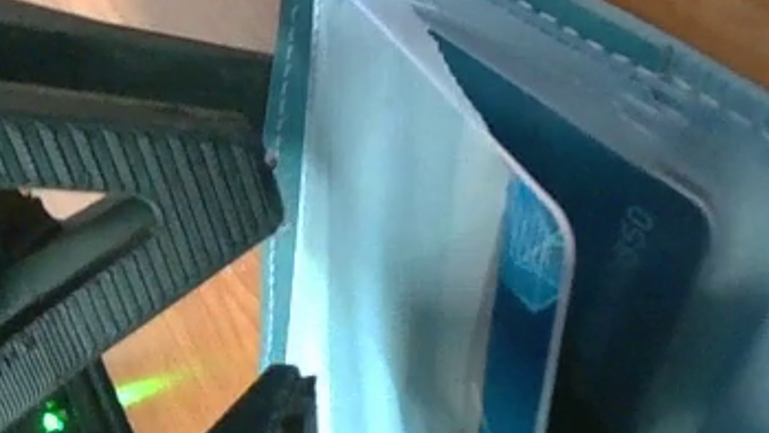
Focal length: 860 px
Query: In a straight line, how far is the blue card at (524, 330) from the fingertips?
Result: approximately 0.026 m
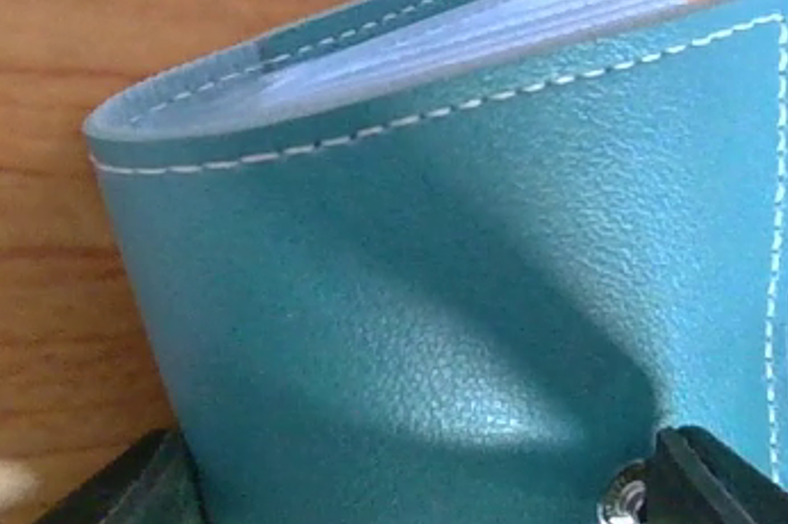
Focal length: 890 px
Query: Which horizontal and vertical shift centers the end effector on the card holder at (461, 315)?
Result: right 0.004 m, then up 0.025 m
